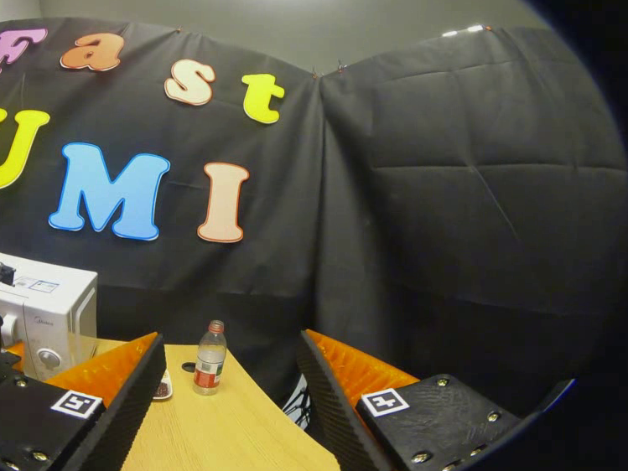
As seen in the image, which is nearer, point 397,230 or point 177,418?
point 177,418

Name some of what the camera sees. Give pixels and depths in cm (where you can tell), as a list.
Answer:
- microwave (45, 307): 23.5 cm
- table (213, 445)
- bottle (209, 359): 46.4 cm

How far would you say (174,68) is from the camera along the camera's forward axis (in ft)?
2.320

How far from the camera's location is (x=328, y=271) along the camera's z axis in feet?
2.793

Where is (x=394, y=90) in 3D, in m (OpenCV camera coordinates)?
(0.310, -0.525, 0.758)

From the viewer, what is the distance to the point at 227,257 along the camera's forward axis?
0.846 m

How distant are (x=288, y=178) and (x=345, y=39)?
1.429 m

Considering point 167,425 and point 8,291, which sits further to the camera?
point 167,425

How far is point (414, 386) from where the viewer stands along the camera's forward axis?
3.27 inches

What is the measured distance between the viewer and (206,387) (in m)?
0.464

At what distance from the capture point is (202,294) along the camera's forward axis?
79.2 centimetres

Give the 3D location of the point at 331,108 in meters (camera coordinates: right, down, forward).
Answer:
(0.103, -0.562, 0.966)

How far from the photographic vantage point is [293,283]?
3.139 feet

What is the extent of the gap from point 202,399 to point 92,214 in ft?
2.117

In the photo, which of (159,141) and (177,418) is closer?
(177,418)

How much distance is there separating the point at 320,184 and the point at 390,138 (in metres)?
0.329

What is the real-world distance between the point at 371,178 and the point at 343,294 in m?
0.405

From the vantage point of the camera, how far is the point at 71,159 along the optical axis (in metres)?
0.513
